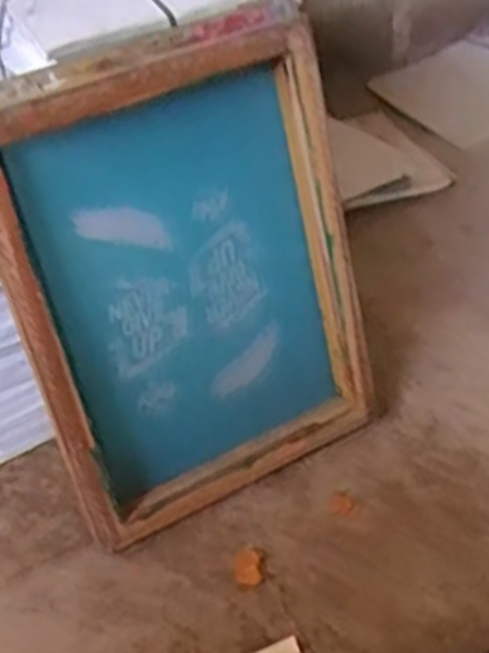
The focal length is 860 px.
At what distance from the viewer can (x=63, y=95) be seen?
2.338 ft

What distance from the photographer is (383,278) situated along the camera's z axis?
3.817ft

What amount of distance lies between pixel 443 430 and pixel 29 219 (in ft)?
1.713

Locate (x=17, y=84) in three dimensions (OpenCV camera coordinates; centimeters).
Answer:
(-19.0, -20.2, 71.8)

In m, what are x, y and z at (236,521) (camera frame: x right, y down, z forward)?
(-0.009, 0.205, 0.895)

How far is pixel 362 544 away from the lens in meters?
0.864

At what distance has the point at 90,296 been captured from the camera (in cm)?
80.0

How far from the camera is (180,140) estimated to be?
784mm

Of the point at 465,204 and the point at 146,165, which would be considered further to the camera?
the point at 465,204

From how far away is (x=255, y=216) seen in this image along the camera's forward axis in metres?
0.863

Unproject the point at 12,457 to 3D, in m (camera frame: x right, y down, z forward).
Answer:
(-0.268, 0.151, 0.976)

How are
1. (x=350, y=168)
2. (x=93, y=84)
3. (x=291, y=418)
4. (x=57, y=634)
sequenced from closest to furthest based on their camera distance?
1. (x=93, y=84)
2. (x=57, y=634)
3. (x=291, y=418)
4. (x=350, y=168)

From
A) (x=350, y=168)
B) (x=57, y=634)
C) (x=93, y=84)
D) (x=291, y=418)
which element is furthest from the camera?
(x=350, y=168)

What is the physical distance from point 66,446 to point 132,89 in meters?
0.330

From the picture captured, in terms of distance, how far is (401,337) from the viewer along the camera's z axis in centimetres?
107.9

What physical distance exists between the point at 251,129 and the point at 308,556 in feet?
1.388

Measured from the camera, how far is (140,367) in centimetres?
85.5

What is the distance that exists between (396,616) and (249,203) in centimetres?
42.0

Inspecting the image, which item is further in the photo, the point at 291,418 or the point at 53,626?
the point at 291,418

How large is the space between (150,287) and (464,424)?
0.401 m

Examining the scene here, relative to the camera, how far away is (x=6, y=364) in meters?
0.950

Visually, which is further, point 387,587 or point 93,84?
point 387,587

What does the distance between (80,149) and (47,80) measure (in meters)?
0.065
